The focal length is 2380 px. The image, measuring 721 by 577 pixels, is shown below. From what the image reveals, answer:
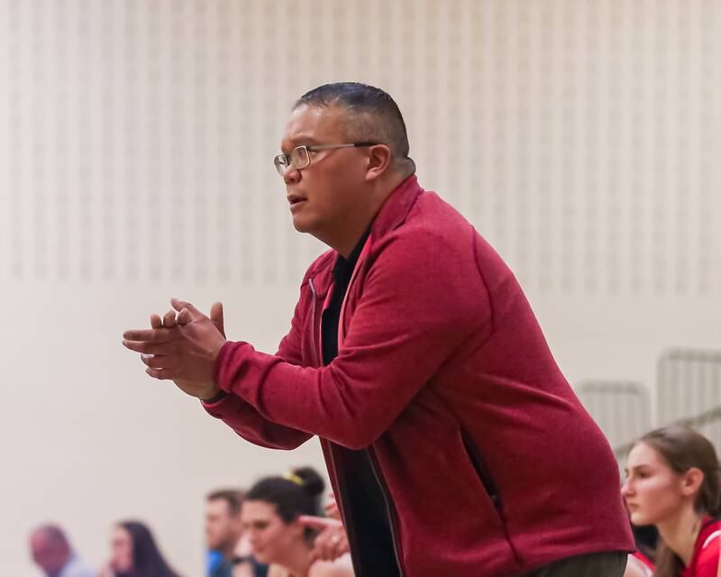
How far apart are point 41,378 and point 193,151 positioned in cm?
238

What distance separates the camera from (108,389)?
19625mm

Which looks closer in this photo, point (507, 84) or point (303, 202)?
point (303, 202)

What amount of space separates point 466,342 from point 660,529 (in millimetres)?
3822

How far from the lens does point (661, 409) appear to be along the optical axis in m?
18.9

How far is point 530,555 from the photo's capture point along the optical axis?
429 cm

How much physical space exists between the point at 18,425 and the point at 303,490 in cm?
967

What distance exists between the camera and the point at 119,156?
2027 cm

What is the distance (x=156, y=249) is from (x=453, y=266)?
15851mm

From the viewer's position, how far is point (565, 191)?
66.9 feet

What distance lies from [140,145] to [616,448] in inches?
194

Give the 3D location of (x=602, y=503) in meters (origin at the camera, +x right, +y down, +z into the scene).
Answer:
(0.45, 0.40, 4.44)

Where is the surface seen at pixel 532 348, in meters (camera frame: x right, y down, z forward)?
(0.32, 0.11, 4.47)

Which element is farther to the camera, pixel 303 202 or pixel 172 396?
pixel 172 396

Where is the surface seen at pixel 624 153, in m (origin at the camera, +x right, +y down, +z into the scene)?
(2.28, -1.16, 20.52)

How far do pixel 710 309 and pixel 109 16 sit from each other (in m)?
5.70

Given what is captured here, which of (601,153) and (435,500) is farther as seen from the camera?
(601,153)

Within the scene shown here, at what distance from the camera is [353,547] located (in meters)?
4.86

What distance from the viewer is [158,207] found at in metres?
20.2

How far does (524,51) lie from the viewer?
20594mm

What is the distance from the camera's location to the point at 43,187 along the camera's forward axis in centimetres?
2016
